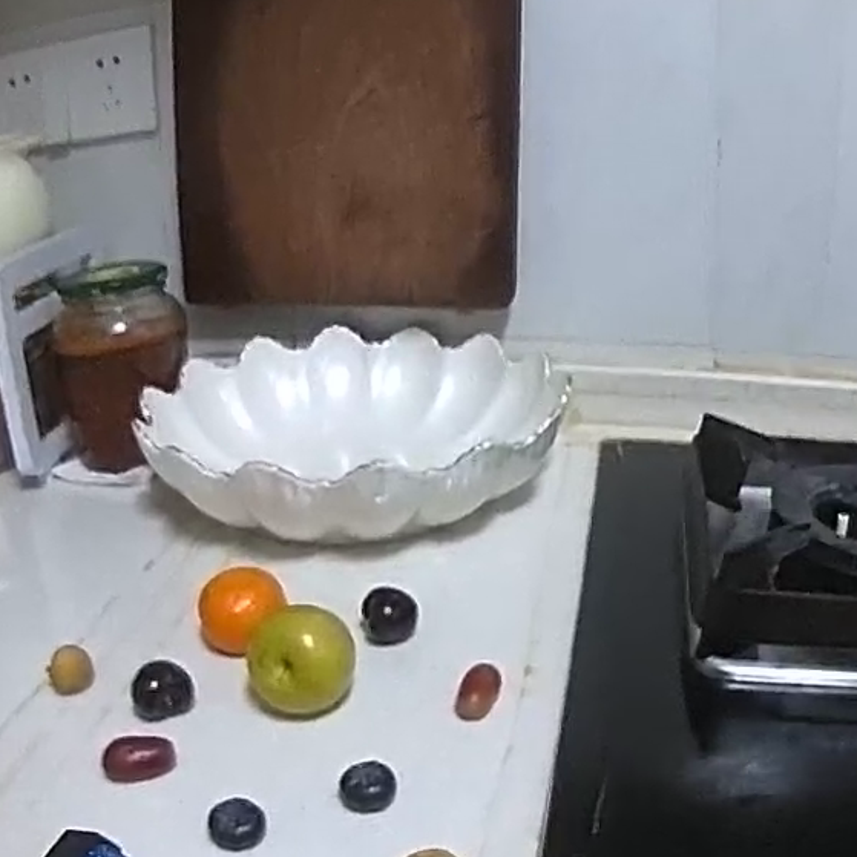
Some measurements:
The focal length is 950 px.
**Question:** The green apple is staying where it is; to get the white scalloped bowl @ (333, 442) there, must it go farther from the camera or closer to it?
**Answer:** Closer.

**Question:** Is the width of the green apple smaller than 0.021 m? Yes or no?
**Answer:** No.

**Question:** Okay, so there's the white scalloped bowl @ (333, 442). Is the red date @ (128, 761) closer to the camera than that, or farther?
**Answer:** Closer.

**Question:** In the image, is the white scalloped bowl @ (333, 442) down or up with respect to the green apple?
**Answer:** Up.

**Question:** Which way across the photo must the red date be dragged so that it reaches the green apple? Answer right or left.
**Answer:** Right.

